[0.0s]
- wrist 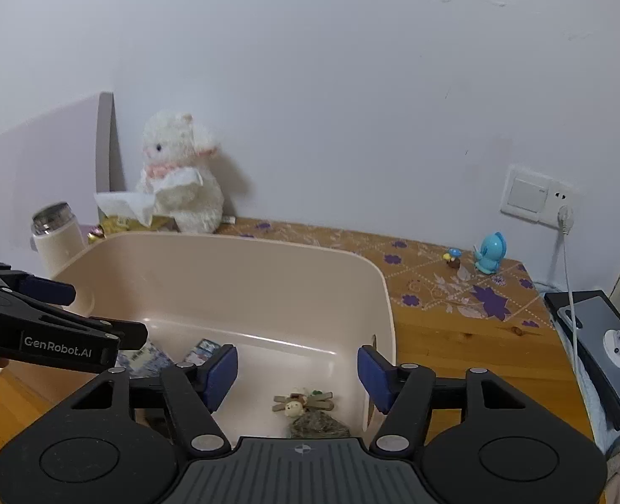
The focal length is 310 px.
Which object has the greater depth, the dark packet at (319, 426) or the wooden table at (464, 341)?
wooden table
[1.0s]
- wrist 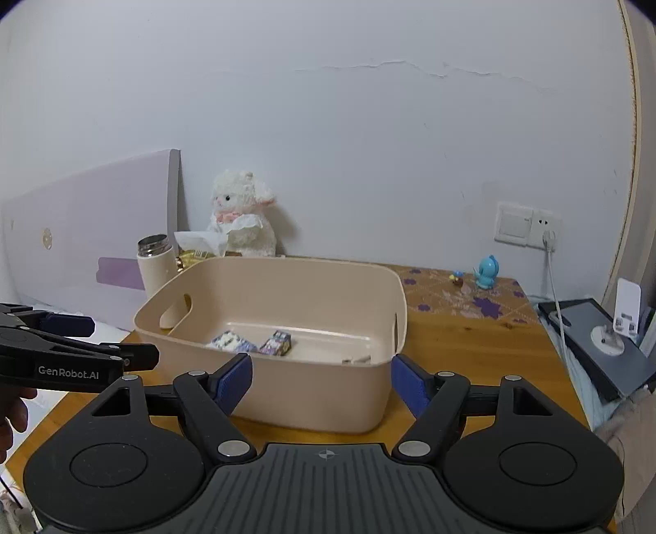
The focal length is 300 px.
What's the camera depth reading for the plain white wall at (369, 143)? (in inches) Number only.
23
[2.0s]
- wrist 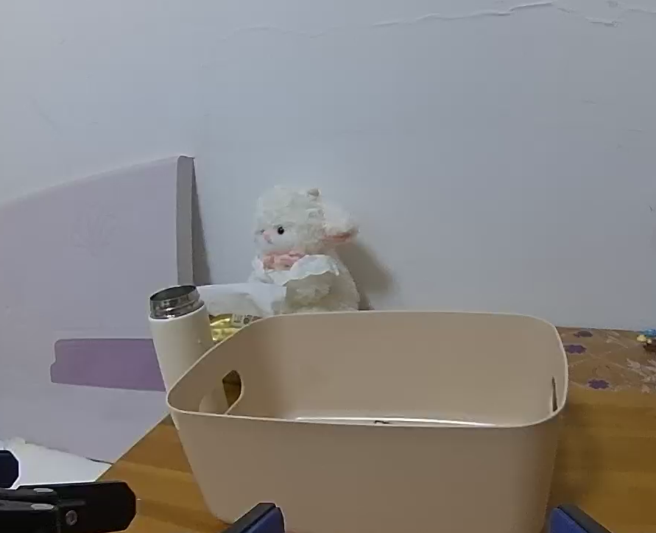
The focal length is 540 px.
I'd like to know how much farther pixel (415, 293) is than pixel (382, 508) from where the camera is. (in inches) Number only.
19
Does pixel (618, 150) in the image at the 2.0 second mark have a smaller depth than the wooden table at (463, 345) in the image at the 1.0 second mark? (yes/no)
No
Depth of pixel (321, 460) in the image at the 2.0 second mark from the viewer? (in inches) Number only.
13
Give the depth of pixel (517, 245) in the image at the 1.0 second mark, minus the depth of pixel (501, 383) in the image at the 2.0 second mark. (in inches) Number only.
5
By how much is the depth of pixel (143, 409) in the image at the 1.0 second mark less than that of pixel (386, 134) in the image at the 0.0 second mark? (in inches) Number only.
16
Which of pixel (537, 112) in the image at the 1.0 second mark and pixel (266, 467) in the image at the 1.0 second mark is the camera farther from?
pixel (537, 112) in the image at the 1.0 second mark
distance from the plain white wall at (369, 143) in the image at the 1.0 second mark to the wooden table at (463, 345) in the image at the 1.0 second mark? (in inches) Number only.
17
